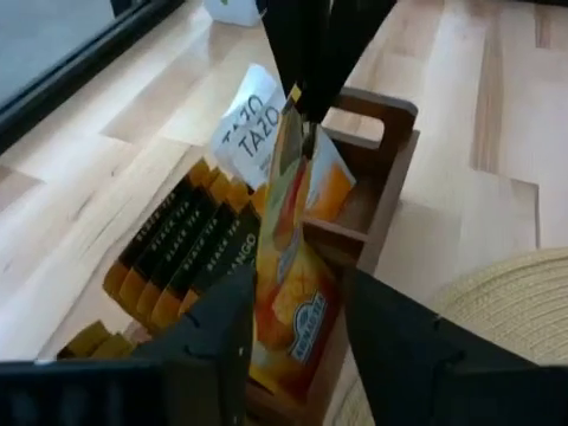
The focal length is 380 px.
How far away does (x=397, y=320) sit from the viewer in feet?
0.245

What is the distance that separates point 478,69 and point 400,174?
0.211m

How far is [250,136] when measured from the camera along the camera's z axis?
18.3cm

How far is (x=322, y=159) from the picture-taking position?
21.5 centimetres

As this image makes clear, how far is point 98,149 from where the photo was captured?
0.275 m

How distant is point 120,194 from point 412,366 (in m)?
0.227

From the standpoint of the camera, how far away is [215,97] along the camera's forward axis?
1.034ft

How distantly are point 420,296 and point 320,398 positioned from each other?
9.6 cm

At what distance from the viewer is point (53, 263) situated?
0.215 m

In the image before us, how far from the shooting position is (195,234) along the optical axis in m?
0.144

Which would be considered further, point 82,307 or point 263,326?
point 82,307

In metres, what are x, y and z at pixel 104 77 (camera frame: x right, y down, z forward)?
(-0.160, -0.121, 0.334)

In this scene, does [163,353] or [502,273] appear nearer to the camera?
[163,353]

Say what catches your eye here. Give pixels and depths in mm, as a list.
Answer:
- orange mango tea sachet [290, 295]: 165 mm

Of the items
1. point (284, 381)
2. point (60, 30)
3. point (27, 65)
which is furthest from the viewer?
point (60, 30)

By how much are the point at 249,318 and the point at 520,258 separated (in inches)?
7.43

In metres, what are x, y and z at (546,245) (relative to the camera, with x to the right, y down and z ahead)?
(0.149, 0.019, 0.223)

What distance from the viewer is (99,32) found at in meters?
0.351
